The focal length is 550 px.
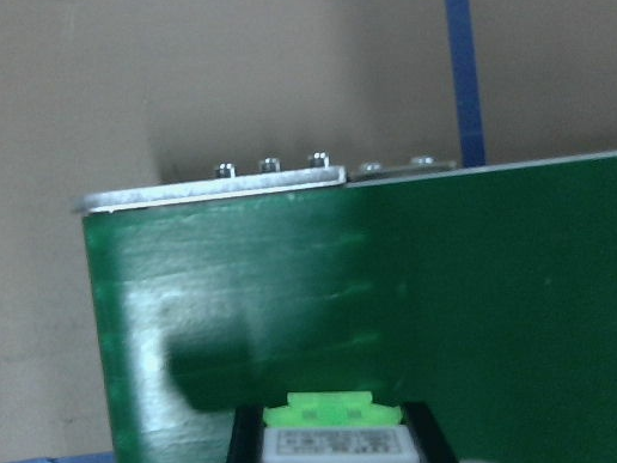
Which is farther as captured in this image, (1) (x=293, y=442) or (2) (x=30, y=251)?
(2) (x=30, y=251)

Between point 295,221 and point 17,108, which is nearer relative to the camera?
point 295,221

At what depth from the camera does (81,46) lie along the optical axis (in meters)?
0.225

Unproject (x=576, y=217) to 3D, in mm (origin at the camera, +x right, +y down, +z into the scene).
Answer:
(80, -4, 168)

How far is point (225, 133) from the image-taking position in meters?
0.229

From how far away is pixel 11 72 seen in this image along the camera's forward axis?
0.735ft

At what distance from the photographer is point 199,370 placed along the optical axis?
164mm

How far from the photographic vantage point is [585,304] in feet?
0.557

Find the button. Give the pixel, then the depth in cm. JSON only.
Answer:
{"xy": [337, 457], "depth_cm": 12.7}

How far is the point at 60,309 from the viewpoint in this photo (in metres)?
0.229

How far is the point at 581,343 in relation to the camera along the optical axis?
0.170 m

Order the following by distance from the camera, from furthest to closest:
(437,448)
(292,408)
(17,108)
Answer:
(17,108)
(292,408)
(437,448)

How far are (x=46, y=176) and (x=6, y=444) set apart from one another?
0.115 m

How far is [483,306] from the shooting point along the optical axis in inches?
6.63

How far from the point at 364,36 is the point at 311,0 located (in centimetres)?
2.6

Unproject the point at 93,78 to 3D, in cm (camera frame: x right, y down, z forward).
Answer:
(-8.9, -6.3, 22.6)

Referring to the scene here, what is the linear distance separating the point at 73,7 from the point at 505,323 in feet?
0.670

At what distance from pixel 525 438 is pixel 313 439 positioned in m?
0.076
